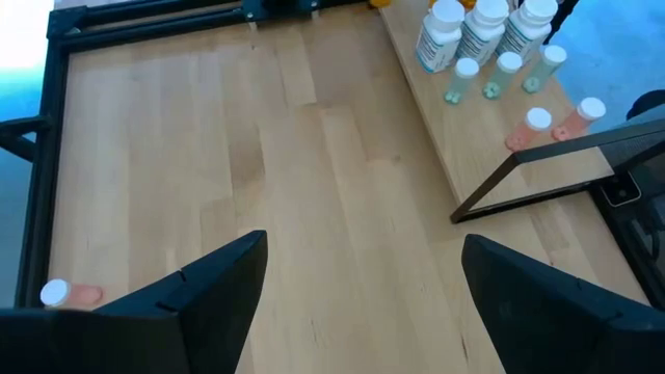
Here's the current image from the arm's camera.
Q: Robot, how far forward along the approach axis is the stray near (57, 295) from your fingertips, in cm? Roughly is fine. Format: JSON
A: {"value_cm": 19}
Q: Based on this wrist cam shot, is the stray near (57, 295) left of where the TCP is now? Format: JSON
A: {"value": true}
